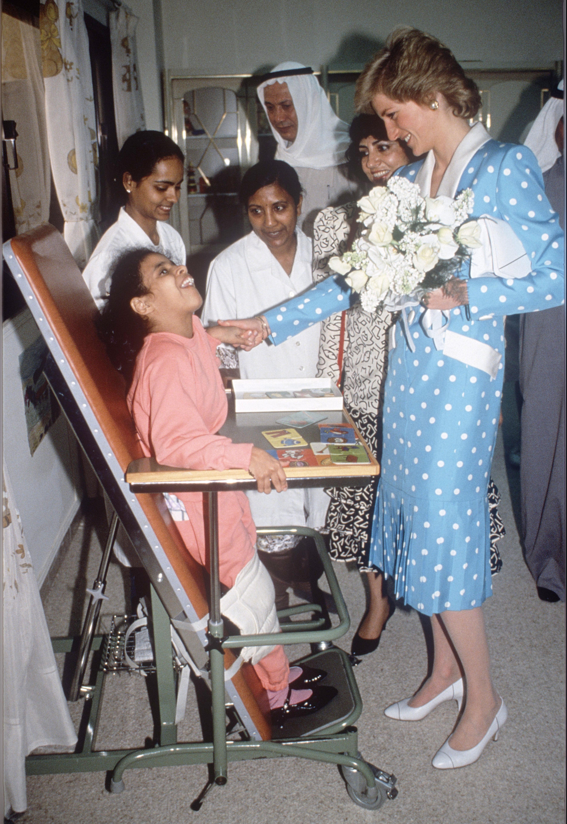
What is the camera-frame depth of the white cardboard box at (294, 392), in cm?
146.2
